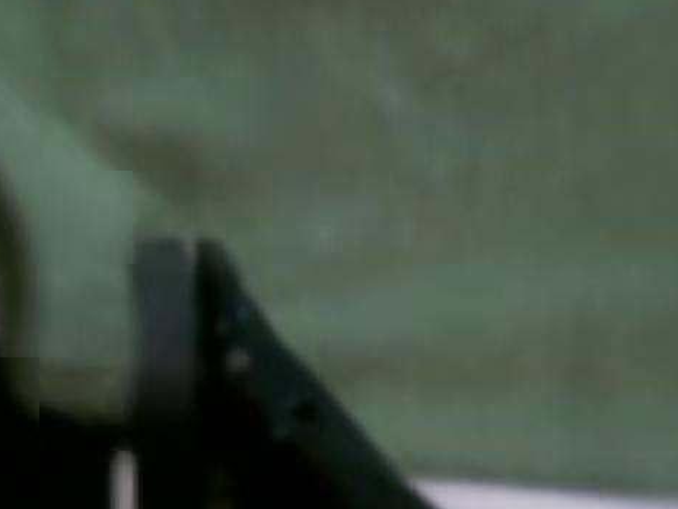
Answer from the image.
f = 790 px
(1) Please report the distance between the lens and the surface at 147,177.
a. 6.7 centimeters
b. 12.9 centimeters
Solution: b
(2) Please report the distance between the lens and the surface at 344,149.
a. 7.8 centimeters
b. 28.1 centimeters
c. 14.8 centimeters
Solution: c
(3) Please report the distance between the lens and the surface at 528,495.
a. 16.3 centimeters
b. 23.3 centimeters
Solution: a
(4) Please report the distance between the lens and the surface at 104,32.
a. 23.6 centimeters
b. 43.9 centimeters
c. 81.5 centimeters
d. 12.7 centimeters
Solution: d
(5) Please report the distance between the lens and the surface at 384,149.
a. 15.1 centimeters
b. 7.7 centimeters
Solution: a
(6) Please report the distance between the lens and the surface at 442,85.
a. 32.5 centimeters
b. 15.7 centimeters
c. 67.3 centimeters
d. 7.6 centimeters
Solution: b
